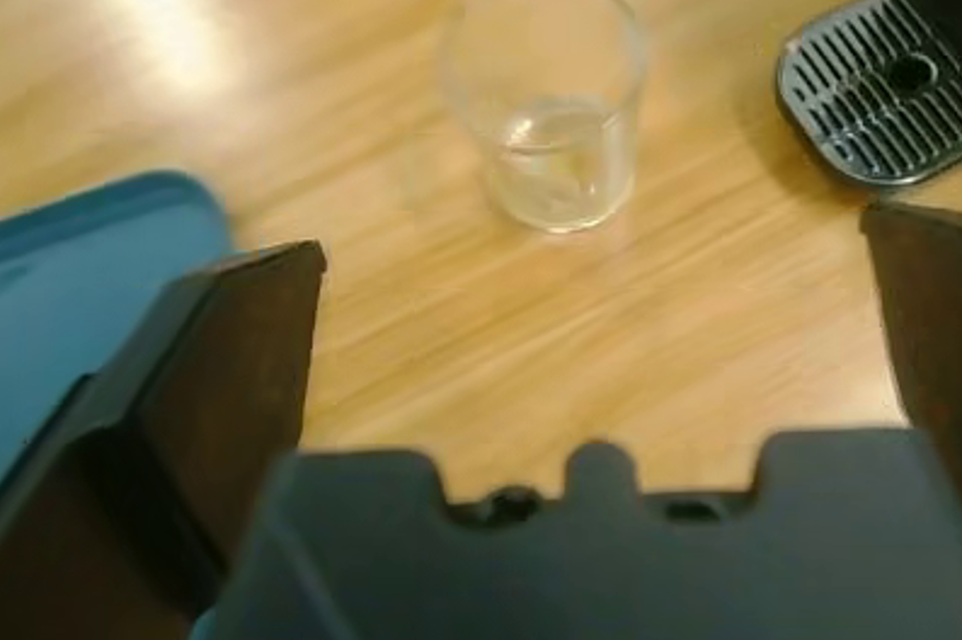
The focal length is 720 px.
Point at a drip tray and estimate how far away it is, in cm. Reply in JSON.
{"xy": [878, 90], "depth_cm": 30.0}
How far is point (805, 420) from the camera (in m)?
0.287
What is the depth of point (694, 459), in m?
0.284
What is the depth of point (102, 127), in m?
0.346
